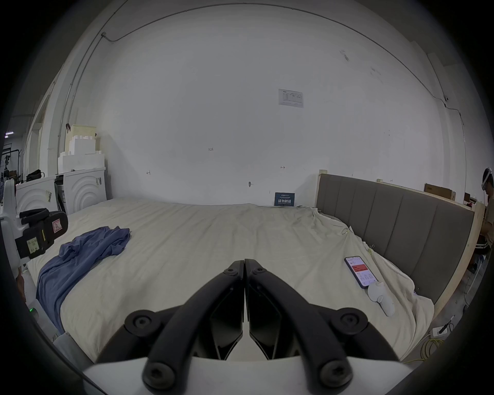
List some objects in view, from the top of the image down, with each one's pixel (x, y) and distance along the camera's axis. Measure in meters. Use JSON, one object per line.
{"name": "dark blue box", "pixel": [281, 199], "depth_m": 1.250}
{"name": "smartphone", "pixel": [363, 275], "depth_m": 0.348}

